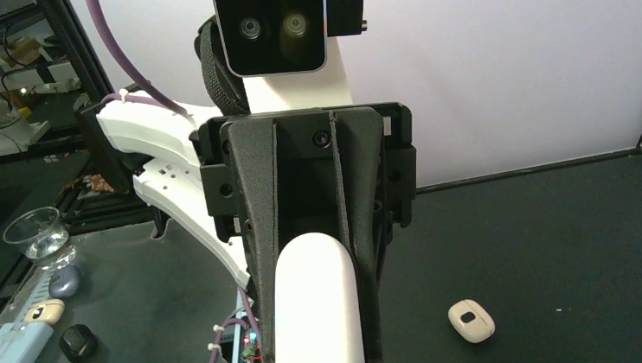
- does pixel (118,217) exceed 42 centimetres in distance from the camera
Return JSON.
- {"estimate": true}
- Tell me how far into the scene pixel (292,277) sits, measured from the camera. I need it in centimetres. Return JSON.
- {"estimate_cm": 10.5}
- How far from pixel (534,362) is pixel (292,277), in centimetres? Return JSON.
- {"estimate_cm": 47.1}
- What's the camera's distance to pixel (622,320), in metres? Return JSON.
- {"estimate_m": 0.474}
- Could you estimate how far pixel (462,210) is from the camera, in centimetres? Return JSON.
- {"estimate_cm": 66.4}
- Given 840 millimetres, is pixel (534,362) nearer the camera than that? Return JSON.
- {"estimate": true}
